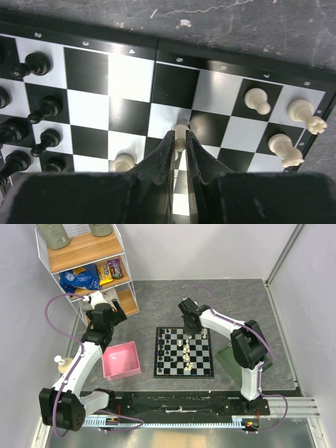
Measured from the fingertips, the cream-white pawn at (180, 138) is 0.4 cm away.
